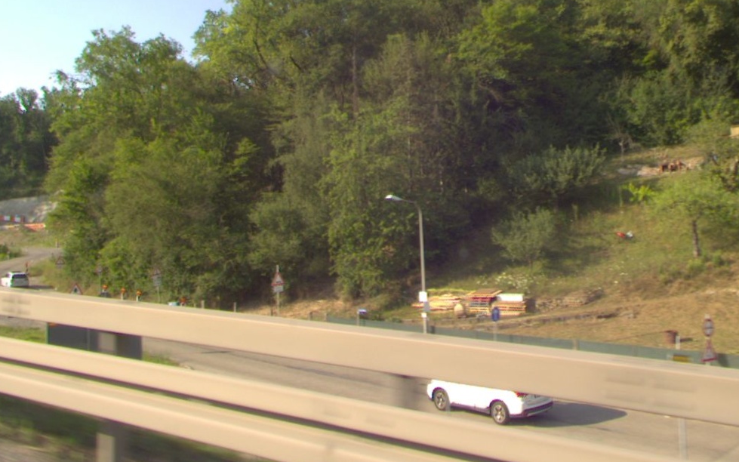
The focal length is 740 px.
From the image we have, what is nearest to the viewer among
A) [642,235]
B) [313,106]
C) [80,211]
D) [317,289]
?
[642,235]

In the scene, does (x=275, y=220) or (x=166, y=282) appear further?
(x=166, y=282)

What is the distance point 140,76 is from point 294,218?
28.6 meters

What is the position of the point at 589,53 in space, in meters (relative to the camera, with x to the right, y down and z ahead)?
(19.27, -14.95, 62.84)

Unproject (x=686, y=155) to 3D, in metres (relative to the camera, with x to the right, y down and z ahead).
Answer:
(23.58, -5.35, 53.02)

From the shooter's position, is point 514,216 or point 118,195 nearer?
point 514,216

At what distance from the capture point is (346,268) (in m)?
52.1

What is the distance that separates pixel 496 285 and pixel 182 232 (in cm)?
2273

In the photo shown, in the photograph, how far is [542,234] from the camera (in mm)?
42746

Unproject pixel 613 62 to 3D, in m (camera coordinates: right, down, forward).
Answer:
(21.89, -14.55, 64.18)

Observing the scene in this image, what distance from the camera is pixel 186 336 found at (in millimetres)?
43951

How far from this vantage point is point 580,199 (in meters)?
50.9

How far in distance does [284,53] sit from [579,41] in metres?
25.6

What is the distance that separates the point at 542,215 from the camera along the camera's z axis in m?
43.9

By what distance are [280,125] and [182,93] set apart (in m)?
12.6

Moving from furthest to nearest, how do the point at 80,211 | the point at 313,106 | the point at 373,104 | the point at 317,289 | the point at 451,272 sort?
the point at 80,211 > the point at 313,106 > the point at 373,104 > the point at 317,289 > the point at 451,272

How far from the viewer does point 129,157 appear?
5899 centimetres

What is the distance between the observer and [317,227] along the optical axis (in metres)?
47.8

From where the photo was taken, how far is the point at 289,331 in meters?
41.8

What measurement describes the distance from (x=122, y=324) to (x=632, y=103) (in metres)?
46.1

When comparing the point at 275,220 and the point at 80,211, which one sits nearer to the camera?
the point at 275,220

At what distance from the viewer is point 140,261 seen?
5350cm

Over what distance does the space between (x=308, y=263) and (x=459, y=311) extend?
17.3 metres
